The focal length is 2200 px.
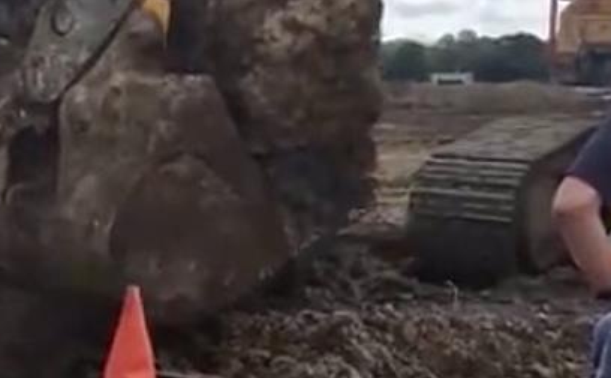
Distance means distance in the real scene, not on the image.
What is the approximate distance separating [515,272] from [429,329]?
2.25m

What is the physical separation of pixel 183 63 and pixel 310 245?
3.39 feet

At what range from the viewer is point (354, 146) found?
9.40m

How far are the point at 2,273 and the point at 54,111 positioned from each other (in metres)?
0.91

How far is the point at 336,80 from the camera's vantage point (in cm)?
924

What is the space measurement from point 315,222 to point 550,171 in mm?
2365

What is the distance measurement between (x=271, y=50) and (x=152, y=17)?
507 mm

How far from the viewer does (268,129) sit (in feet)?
29.9

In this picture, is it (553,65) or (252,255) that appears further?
(553,65)

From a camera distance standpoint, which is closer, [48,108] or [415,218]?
[48,108]

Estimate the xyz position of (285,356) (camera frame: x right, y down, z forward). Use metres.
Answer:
(-0.08, 0.66, 8.66)

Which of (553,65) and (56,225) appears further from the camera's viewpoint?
(553,65)

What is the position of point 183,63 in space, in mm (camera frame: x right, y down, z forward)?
(-498, -511, 9009)

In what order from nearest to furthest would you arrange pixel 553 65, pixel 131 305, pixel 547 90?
pixel 131 305, pixel 553 65, pixel 547 90

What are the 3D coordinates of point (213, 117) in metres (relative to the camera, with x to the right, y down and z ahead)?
(-0.37, -0.29, 8.90)

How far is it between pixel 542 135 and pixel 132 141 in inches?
146

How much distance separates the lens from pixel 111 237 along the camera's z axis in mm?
8676

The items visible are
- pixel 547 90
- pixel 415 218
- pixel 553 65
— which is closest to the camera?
pixel 415 218

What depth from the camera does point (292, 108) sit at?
9118 mm

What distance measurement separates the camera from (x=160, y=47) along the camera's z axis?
8.93m

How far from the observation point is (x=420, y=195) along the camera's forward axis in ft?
38.2

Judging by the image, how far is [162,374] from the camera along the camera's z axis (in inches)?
338

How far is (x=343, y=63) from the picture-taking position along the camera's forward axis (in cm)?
925
